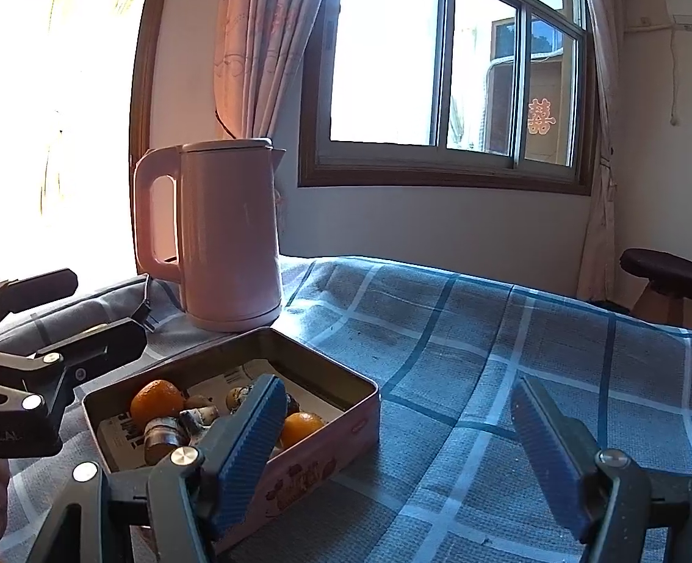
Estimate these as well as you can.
**Question:** How much distance lies between the surface at (559, 290) and the surface at (667, 164), point to point?
**Answer:** About 1.14 m

**Question:** How far from the camera would you say the surface at (596, 87) is?
**Answer:** About 1.69 m

**Question:** What is the true 3D distance from the surface at (596, 87) to the surface at (371, 356)?
**Answer:** About 2.35 m

**Question:** what is distance of the surface at (461, 257) to the camera
**Answer:** About 1.62 m

**Question:** Is the camera more than 3 m away from the surface at (667, 164)? Yes or no?
**Answer:** No

**Question:** which one is more distant the surface at (421, 531) or the surface at (559, 290)
**Answer:** The surface at (559, 290)

**Question:** Which is at a greater distance from the camera, the surface at (287, 118) or the surface at (371, 356)?
**Answer:** The surface at (287, 118)

